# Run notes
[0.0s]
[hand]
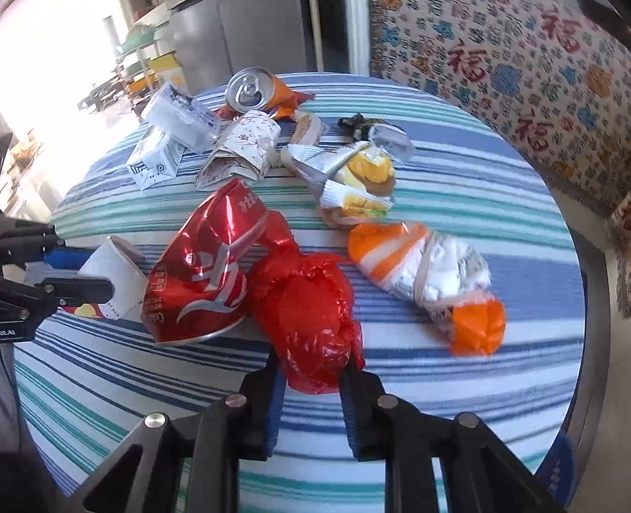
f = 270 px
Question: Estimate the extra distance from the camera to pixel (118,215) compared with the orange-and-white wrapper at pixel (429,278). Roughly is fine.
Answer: 91 millimetres

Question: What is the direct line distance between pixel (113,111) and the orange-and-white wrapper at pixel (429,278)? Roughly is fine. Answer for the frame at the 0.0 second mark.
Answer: 4061 millimetres

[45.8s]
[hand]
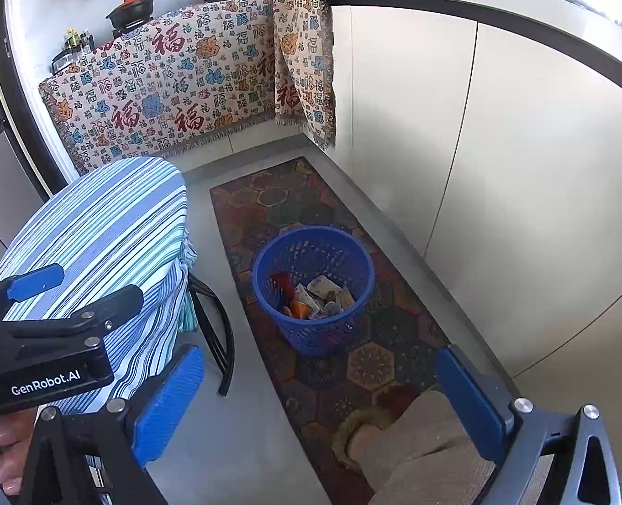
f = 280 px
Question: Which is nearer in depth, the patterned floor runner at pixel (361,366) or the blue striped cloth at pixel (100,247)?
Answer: the blue striped cloth

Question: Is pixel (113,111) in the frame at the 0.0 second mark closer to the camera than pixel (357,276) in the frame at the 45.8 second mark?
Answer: no

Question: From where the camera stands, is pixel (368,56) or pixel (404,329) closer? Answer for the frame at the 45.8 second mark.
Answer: pixel (368,56)

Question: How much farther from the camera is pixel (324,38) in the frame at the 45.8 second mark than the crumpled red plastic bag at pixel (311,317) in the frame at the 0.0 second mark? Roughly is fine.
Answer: 580 millimetres

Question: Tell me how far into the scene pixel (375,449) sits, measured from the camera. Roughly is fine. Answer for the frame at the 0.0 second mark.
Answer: 60 millimetres

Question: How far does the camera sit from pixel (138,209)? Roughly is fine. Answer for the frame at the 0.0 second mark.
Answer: 208 millimetres

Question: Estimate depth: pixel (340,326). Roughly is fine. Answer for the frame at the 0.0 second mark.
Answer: 103 millimetres

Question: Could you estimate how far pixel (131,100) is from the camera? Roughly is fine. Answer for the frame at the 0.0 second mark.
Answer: 1493 millimetres

